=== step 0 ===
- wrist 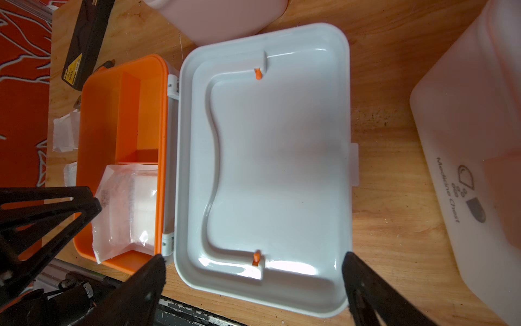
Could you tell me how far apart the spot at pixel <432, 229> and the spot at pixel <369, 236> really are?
2.4 inches
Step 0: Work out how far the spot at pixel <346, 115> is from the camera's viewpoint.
5.7 inches
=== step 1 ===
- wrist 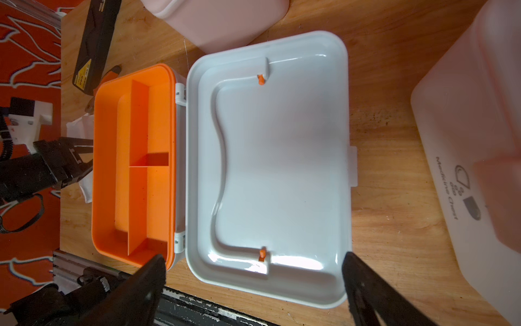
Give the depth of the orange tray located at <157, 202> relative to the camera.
9.3 inches
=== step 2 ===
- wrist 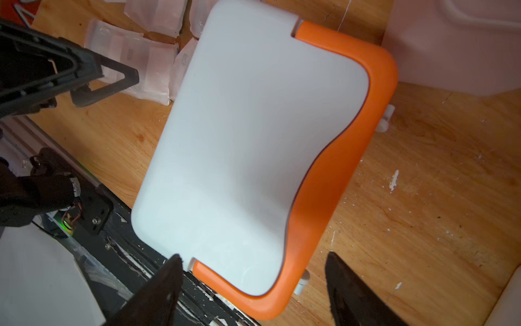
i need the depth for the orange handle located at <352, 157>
4.9 inches
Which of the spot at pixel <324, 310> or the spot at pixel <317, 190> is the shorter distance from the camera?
the spot at pixel <317, 190>
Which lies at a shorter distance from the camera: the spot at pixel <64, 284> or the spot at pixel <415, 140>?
the spot at pixel <415, 140>
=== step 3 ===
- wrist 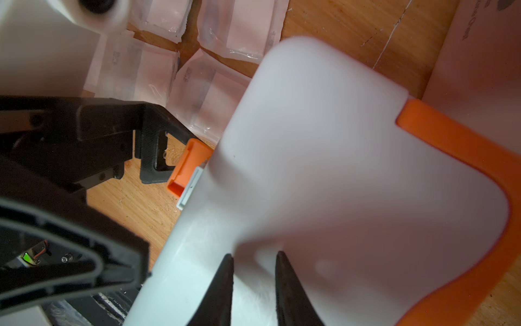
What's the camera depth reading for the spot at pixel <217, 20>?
9.7 inches
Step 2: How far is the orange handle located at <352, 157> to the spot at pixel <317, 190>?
1.3 inches
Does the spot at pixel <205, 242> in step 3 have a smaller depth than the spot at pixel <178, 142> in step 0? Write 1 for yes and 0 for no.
1
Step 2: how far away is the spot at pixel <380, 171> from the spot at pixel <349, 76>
7.6 inches
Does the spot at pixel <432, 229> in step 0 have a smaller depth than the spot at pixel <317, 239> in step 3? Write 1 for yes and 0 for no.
0
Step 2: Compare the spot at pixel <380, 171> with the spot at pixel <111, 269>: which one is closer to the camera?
the spot at pixel <380, 171>
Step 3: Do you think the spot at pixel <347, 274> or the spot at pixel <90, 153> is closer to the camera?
the spot at pixel <347, 274>
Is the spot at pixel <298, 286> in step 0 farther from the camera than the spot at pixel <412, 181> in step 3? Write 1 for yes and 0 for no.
1
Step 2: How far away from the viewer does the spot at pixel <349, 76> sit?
4.9 inches
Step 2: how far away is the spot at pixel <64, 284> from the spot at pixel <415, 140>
26.8 inches
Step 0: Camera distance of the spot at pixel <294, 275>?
6.4 inches
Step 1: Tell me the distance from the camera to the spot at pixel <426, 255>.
8.0 inches
